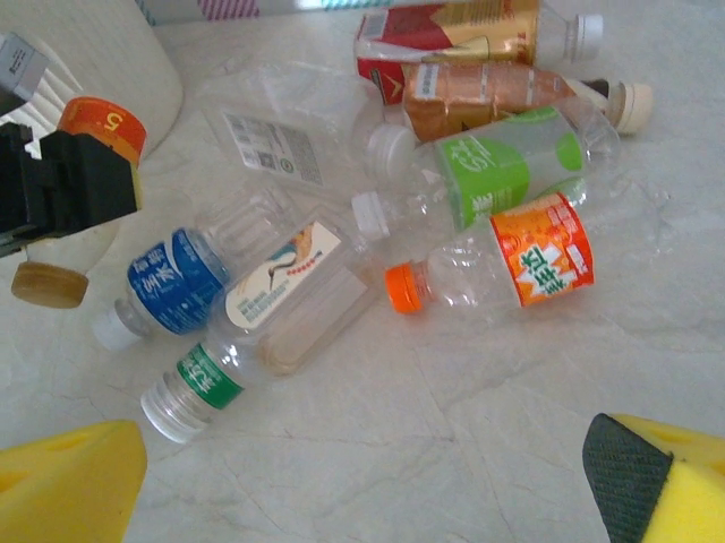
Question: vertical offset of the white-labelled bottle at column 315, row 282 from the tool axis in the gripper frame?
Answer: 4.7 cm down

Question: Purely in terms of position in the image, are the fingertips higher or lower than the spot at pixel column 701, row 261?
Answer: Lower

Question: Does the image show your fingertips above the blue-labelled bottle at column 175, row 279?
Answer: No

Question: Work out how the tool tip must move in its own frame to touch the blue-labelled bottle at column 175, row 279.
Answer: 12.0 cm left, 5.8 cm down, 18.6 cm forward

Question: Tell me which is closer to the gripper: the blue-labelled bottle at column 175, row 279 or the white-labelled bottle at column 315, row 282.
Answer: Nearer: the white-labelled bottle

